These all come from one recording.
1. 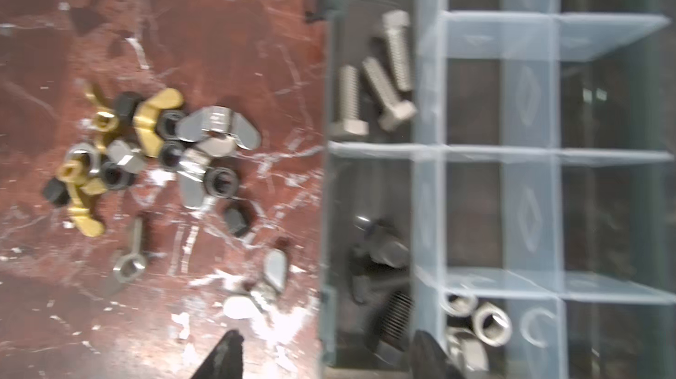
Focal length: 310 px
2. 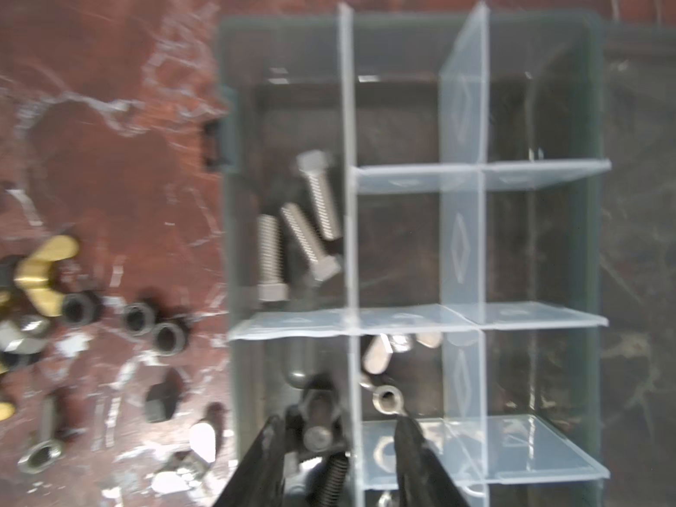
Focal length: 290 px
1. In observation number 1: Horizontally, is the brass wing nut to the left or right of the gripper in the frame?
left
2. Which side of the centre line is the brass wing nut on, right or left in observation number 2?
left
